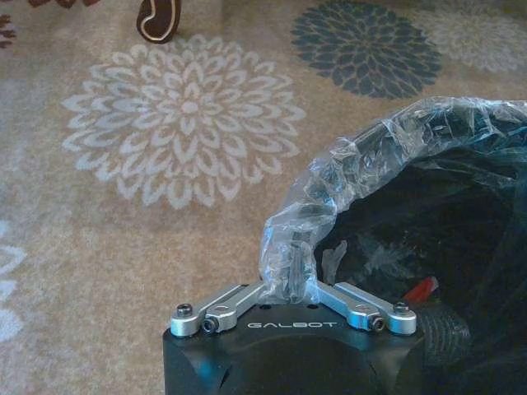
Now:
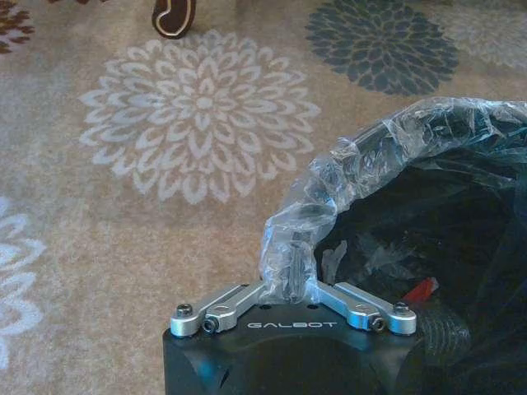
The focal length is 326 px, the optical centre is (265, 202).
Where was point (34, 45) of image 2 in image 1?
[17, 49]
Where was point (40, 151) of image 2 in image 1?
[22, 157]
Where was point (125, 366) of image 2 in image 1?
[108, 374]
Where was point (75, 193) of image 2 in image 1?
[57, 199]
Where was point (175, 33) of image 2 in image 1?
[160, 37]
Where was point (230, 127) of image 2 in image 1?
[215, 132]
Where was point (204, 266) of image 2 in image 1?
[189, 271]
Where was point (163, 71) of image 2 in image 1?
[148, 75]
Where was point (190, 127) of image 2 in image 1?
[175, 131]
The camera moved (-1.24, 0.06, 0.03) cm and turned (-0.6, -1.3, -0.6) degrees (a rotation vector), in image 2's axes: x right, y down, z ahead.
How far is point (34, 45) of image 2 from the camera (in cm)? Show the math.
Match in image 1: (17, 49)
Lens distortion: small
Corrected for the turn = (17, 49) rotated by (0.6, 1.3, 0.6) degrees = (29, 45)
Disparity in x = 29 − 34 = -5 px, too small to triangulate
Depth ≈ 66.5 cm
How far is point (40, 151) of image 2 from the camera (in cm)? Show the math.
Match in image 1: (22, 157)
Lens distortion: small
Corrected for the turn = (22, 157) rotated by (0.6, 1.3, 0.6) degrees = (33, 152)
Disparity in x = 33 − 40 = -7 px, too small to triangulate
Depth ≈ 55.0 cm
